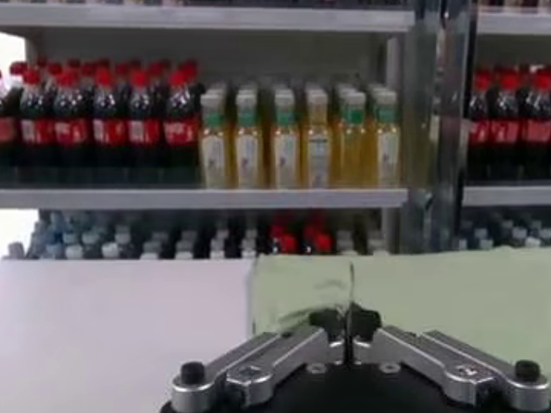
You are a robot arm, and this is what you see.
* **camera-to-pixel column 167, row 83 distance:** 104.1 centimeters
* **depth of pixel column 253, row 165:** 104.2 centimeters
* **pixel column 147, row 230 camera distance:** 124.7 centimeters
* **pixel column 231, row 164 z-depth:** 105.3 centimeters
